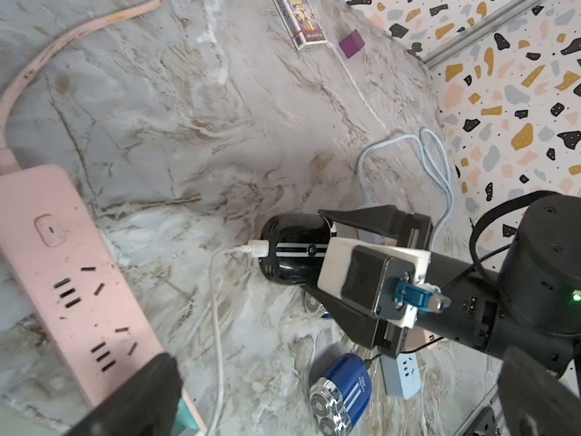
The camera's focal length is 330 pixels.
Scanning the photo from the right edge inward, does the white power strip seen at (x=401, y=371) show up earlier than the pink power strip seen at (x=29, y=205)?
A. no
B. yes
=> B. yes
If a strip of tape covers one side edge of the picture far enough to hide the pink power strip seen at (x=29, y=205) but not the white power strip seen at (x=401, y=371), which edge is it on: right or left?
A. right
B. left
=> B. left
